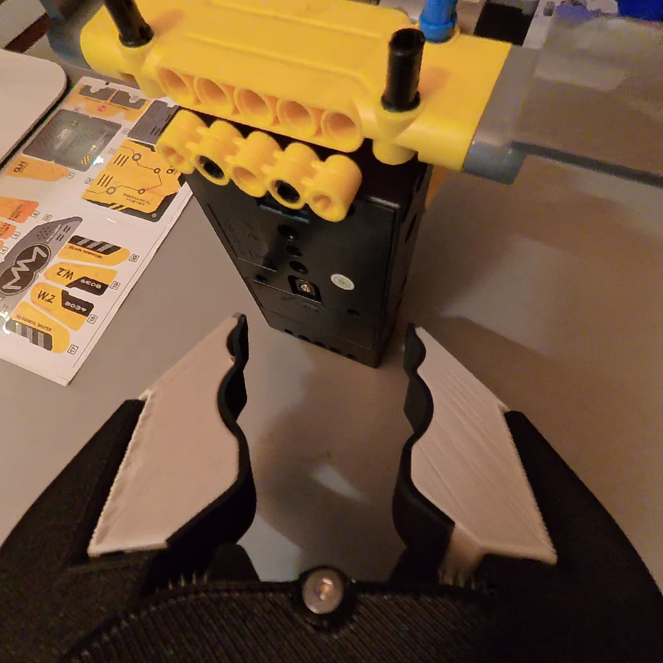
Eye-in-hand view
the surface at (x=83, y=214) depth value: 21.6 cm
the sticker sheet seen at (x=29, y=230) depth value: 21.4 cm
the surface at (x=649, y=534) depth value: 13.1 cm
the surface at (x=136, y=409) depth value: 8.6 cm
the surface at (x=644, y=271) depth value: 17.9 cm
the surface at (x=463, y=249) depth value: 19.1 cm
